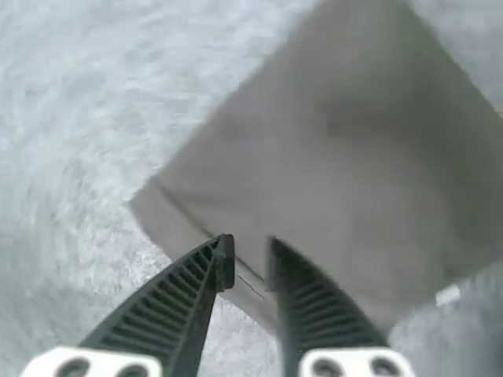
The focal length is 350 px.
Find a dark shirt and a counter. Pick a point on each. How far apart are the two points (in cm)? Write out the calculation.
Dark shirt: pixel (354, 157), depth ≈ 20.3 cm
Counter: pixel (79, 118), depth ≈ 21.3 cm
Difference in the image plane ≈ 16.4 cm
Depth difference = 21.3 - 20.3 = 1.0 cm
Total distance = √(difference in the image plane² + depth difference²) = √(16.4² + 1.0²) = 16.4 cm
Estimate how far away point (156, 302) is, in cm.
9.4
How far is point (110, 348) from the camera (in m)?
0.079
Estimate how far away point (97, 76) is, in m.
0.208
